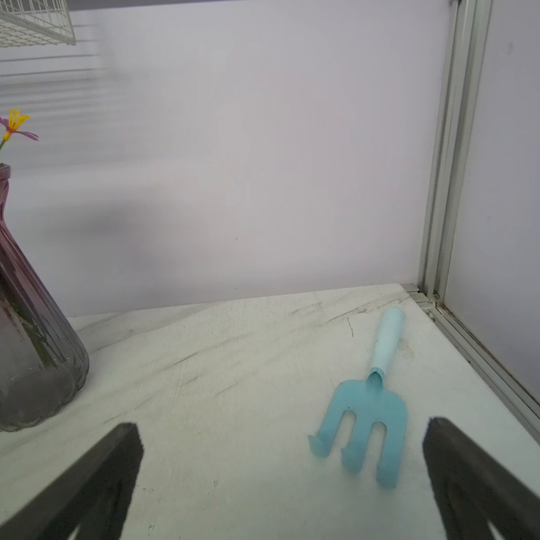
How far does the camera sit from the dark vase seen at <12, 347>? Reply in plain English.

28.2 cm, roughly.

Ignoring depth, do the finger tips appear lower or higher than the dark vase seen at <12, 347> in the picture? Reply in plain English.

In the picture, the finger tips appear lower than the dark vase seen at <12, 347>.

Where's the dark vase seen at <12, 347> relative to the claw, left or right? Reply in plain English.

I'm going with left.

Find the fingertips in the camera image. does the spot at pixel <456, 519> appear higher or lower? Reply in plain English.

The spot at pixel <456, 519> is lower in the camera image.

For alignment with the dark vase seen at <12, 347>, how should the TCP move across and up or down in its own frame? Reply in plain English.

Move the gripper 25.1 cm to the left and 10.2 cm down.

